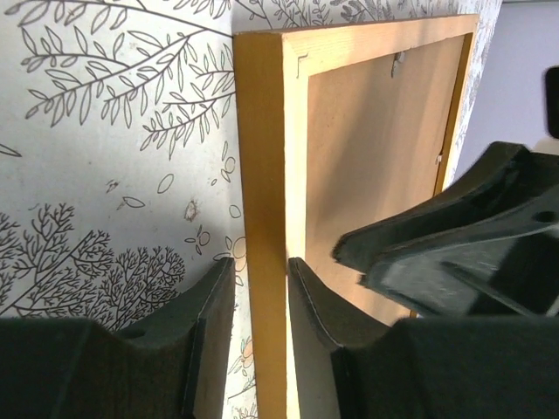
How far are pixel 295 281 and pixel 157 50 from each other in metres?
0.076

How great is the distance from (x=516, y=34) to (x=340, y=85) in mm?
614

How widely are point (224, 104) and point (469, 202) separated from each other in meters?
0.140

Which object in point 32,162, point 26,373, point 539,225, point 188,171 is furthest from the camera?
point 539,225

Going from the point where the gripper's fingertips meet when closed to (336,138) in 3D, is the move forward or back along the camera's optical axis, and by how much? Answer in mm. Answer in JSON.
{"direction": "forward", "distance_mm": 39}

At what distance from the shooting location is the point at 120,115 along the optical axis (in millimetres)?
96

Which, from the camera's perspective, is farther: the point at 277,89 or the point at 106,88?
the point at 277,89

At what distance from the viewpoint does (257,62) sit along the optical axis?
0.400 feet

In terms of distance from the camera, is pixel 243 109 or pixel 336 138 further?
pixel 336 138

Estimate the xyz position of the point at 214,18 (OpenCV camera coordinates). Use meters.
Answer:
(-0.020, -0.059, 0.115)

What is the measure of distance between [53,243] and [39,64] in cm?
4.1

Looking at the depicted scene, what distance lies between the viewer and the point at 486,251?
16.5 cm

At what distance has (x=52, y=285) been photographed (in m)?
0.091

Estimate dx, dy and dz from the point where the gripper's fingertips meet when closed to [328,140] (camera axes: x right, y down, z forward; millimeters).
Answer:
(31, -53, 32)

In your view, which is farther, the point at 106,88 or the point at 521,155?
the point at 521,155

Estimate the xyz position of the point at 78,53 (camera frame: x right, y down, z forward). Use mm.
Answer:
(-46, -35, 83)

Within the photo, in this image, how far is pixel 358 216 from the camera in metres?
0.249

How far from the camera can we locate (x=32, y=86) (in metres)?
0.077

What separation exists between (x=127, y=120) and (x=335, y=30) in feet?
0.279

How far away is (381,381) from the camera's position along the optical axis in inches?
1.68

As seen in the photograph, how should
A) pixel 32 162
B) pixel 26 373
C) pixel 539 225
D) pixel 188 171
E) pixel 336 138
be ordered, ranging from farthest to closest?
1. pixel 336 138
2. pixel 539 225
3. pixel 188 171
4. pixel 32 162
5. pixel 26 373

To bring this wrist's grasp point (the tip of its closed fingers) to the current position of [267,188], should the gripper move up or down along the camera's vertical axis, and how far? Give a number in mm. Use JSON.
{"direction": "up", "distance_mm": 28}

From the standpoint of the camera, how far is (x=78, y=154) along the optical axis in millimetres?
89

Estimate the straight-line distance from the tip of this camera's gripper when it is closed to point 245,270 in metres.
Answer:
0.019

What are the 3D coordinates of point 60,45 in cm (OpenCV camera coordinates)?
(-4.8, -3.6, 8.0)

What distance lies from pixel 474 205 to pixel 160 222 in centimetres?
16.1

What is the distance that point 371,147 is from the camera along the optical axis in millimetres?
236
